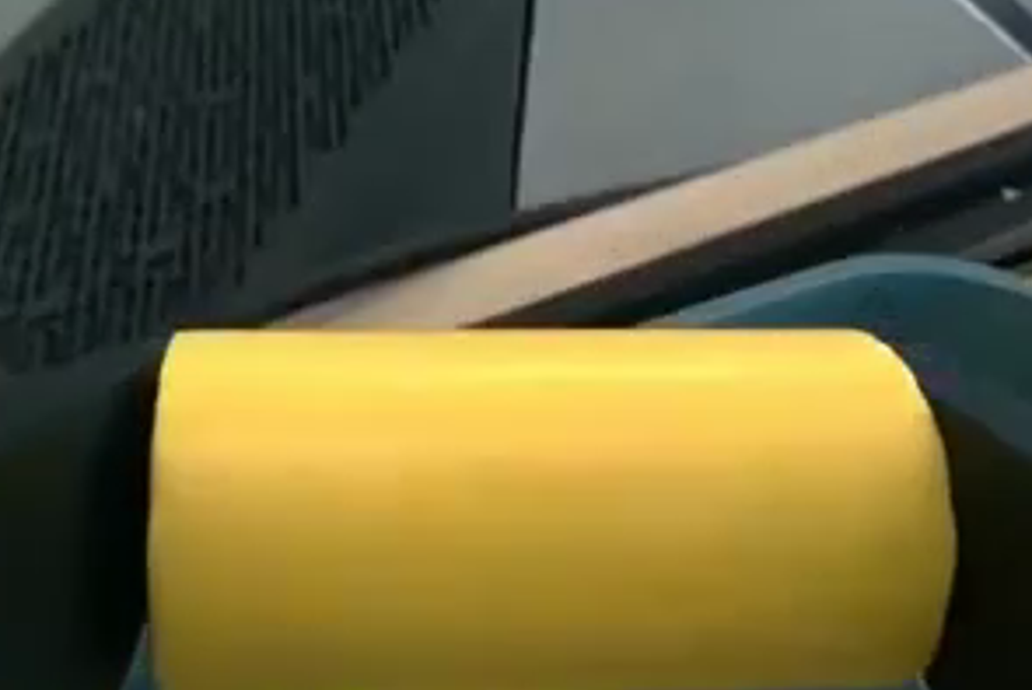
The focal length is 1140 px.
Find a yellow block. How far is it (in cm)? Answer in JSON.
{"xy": [495, 516], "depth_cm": 8.5}
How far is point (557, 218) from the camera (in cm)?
21.7
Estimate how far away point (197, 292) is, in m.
0.561
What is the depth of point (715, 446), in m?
0.088
